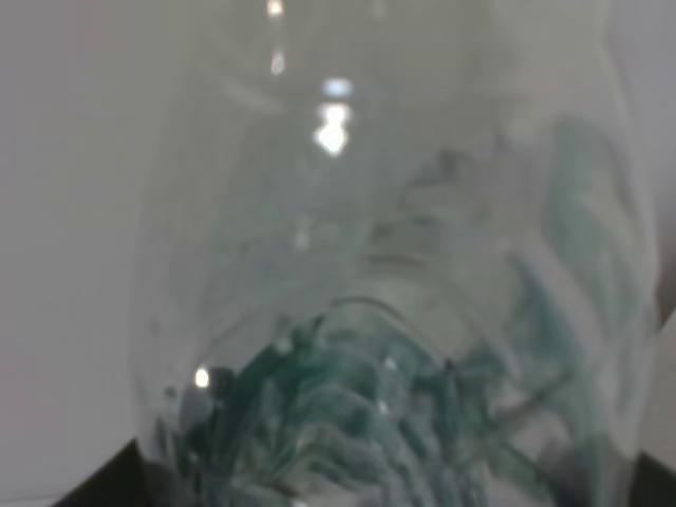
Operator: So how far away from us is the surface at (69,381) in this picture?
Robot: Somewhere near 26.4 centimeters.
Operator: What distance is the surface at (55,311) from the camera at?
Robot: It's 24.4 centimeters away.
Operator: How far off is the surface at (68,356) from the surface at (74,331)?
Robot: About 1.3 centimeters, straight-line.
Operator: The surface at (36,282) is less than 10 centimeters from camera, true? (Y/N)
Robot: N.
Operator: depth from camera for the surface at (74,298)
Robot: Approximately 24.4 centimeters.
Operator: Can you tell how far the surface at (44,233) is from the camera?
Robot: It's roughly 23.4 centimeters from the lens.
